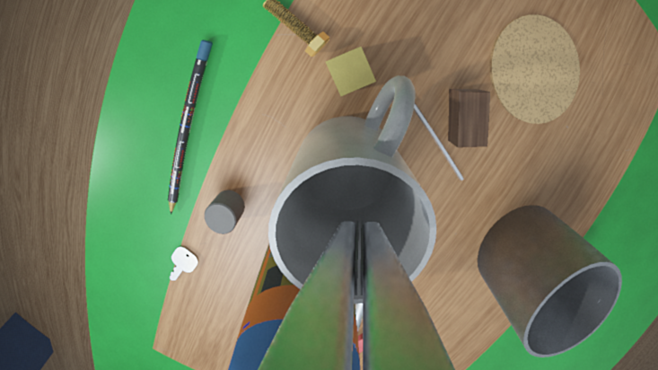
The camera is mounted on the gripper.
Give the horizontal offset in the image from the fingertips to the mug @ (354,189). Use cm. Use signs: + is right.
-0.5
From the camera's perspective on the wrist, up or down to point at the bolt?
up
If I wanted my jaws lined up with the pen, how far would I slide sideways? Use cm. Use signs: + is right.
-12.7
